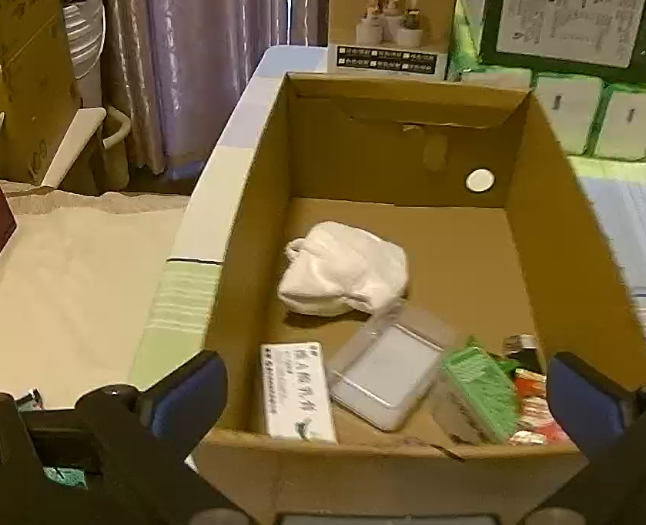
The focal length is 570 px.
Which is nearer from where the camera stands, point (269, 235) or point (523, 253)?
point (269, 235)

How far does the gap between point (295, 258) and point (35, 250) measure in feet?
2.14

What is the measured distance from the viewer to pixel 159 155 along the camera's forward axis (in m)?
1.83

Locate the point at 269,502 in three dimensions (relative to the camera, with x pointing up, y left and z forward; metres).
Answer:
(-0.110, 0.027, 0.249)

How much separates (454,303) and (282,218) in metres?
0.16

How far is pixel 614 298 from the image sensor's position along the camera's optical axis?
0.29 metres

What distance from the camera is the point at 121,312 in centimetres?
79.6

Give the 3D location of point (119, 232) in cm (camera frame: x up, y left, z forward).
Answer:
(4.7, 34.3, 92.6)

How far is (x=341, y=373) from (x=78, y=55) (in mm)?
1327

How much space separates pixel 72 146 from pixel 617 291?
1258mm

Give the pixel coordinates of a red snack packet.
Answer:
(539, 413)

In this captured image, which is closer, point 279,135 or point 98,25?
point 279,135

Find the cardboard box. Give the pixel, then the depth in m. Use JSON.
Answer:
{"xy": [589, 255], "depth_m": 0.328}

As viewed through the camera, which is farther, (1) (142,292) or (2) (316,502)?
(1) (142,292)

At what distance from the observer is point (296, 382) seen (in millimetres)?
360

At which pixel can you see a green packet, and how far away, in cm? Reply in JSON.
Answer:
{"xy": [481, 394], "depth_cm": 31.8}

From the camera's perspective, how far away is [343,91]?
1.529ft

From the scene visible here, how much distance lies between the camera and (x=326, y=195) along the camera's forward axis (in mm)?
538

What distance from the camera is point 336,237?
0.43 meters

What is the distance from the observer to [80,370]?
28.36 inches
